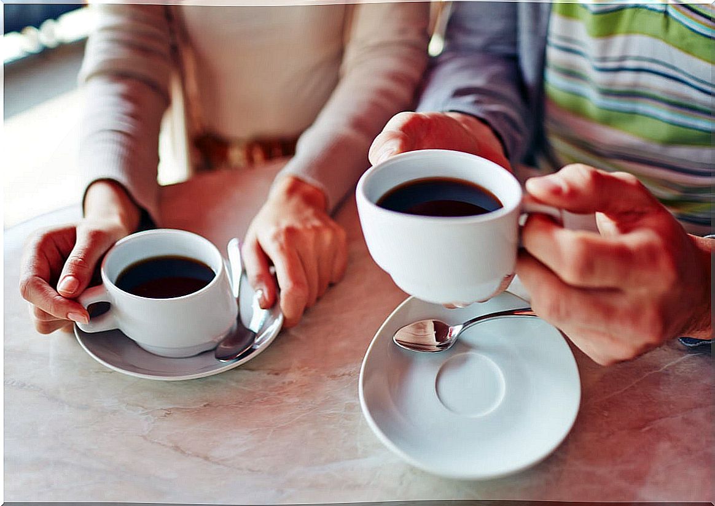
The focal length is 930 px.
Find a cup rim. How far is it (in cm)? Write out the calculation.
Position in the image: (428, 218)
Edge pixels: (358, 180), (523, 197)
Size in pixels = sqrt((523 - 358)^2 + (197 - 180)^2) = 166 px
Actual size: about 8.9 cm
Distance = focal length * actual size / size in pixels = 930 * 8.9 / 166 = 49.9 cm
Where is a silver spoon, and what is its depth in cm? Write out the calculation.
Position in the image: (444, 332)
Edge pixels: (395, 343), (531, 310)
Size in pixels = sqrt((531 - 395)^2 + (343 - 310)^2) = 140 px
Actual size: about 9.3 cm
Distance = focal length * actual size / size in pixels = 930 * 9.3 / 140 = 61.8 cm
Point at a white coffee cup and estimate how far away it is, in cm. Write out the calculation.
Position in the image: (444, 239)
Edge pixels: (358, 200), (592, 219)
Size in pixels = sqrt((592 - 358)^2 + (219 - 200)^2) = 235 px
Actual size: about 12.8 cm
Distance = focal length * actual size / size in pixels = 930 * 12.8 / 235 = 50.7 cm
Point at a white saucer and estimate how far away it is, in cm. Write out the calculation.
Position in the image: (472, 391)
Edge pixels: (361, 393), (580, 391)
Size in pixels = sqrt((580 - 361)^2 + (393 - 391)^2) = 219 px
Actual size: about 13.7 cm
Distance = focal length * actual size / size in pixels = 930 * 13.7 / 219 = 58.2 cm
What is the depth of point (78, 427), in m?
0.579
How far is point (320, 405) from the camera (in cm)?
59.1
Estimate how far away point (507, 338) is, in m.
0.617
